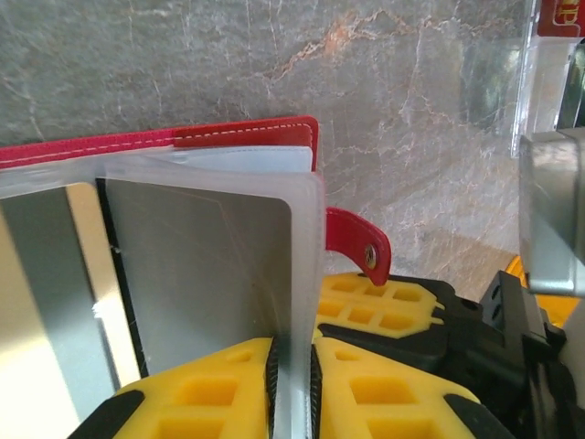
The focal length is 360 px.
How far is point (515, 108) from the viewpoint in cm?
30.1

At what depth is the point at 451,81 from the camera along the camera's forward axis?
21.2 centimetres

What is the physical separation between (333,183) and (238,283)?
0.09m

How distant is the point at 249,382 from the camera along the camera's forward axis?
0.07m

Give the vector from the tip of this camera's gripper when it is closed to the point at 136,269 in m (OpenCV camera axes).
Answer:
(-0.044, -0.021, 0.009)

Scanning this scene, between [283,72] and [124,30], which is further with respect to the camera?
[283,72]

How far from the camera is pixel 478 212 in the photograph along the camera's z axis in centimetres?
32.0

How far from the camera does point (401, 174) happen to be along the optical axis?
205 millimetres

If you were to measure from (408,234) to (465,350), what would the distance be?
13.9 cm

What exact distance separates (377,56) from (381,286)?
10.0 centimetres

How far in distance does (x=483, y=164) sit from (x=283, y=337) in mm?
268

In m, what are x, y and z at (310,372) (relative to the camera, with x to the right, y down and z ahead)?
(0.006, 0.039, 0.092)

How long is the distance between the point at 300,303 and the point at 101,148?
0.07 m

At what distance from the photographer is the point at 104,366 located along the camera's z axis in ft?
0.36

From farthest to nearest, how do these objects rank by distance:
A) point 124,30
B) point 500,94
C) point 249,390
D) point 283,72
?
point 500,94, point 283,72, point 124,30, point 249,390

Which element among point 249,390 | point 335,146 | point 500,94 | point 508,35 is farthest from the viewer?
point 500,94

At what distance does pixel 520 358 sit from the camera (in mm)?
103

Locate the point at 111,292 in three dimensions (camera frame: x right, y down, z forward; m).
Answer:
(-0.051, 0.021, 0.104)

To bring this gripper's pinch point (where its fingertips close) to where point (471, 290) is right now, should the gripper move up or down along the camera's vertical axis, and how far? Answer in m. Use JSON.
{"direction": "down", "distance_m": 0.040}

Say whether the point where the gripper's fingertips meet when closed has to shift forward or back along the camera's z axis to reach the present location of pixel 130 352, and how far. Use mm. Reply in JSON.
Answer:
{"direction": "forward", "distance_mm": 19}

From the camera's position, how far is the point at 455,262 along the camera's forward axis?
319 millimetres

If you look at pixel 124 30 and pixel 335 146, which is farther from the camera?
pixel 335 146

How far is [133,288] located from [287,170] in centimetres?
6.5

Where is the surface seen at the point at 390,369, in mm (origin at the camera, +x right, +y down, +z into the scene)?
(21, 30, 72)

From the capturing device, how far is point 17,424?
9.7 centimetres

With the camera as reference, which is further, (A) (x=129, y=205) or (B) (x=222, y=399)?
(A) (x=129, y=205)

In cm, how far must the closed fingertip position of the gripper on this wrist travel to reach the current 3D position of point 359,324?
3.4
